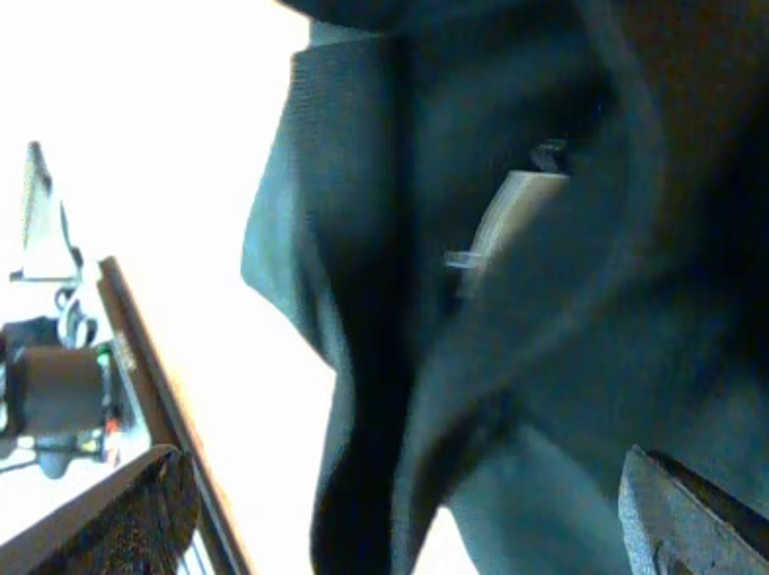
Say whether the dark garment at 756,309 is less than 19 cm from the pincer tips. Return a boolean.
True

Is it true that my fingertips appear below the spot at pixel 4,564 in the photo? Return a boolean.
False

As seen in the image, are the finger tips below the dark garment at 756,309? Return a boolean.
True

